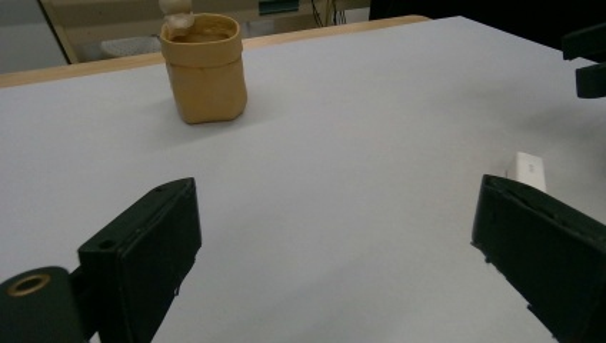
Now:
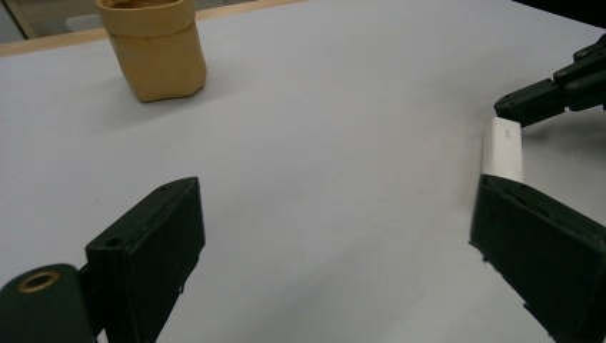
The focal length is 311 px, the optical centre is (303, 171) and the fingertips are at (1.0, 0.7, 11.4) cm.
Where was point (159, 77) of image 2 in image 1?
[207, 102]
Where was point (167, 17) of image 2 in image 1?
[221, 51]
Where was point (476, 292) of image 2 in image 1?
[488, 302]
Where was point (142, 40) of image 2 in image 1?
[196, 70]
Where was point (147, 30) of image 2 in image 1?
[202, 61]
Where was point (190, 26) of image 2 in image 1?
[239, 58]
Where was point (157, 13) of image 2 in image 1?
[212, 47]
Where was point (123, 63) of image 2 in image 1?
[176, 89]
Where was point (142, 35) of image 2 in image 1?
[197, 65]
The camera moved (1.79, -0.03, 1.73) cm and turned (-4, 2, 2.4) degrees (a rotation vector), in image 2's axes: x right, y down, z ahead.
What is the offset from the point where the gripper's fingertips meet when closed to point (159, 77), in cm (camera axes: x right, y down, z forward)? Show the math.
Match in image 1: (207, 102)
Lens distortion: small
Corrected for the turn = (207, 102) rotated by (4, -2, -2.4) degrees = (190, 82)
Parallax in x = 190 - 159 = 31 px
Pixels from centre = 190 - 303 = -113 px
Depth = (focal length · move right - pixels from centre · move ahead) / parallax = (311 · 1.79 - (-113) · 1.73) / 31 = (556.69 - (-195.49)) / 31 = 752.18 / 31 = 24.3 cm
Right of the camera = (x - centre x) · depth / focal length = (159 - 303) · 24.3 / 311 = -11.3 cm
Down from the camera = (y - centre y) · depth / focal length = (77 - 171) · 24.3 / 311 = -7.3 cm
Offset = (right, down, depth) - fingertips = (-11.3, -7.3, 24.3) - (1.0, 0.7, 11.4) = (-12.3, -8.0, 12.9) cm
Would the fingertips close on that exact spot? no
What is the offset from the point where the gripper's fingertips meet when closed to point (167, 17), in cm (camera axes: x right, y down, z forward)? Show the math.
Match in image 1: (221, 51)
Lens distortion: small
Corrected for the turn = (221, 51) rotated by (4, -2, -2.4) degrees = (201, 28)
Parallax in x = 201 - 167 = 34 px
Pixels from centre = 201 - 303 = -102 px
Depth = (focal length · move right - pixels from centre · move ahead) / parallax = (311 · 1.79 - (-102) · 1.73) / 34 = (556.69 - (-176.46)) / 34 = 733.15 / 34 = 21.6 cm
Right of the camera = (x - centre x) · depth / focal length = (167 - 303) · 21.6 / 311 = -9.4 cm
Down from the camera = (y - centre y) · depth / focal length = (17 - 171) · 21.6 / 311 = -10.7 cm
Offset = (right, down, depth) - fingertips = (-9.4, -10.7, 21.6) - (1.0, 0.7, 11.4) = (-10.4, -11.4, 10.2) cm
Would the fingertips close on that exact spot? no
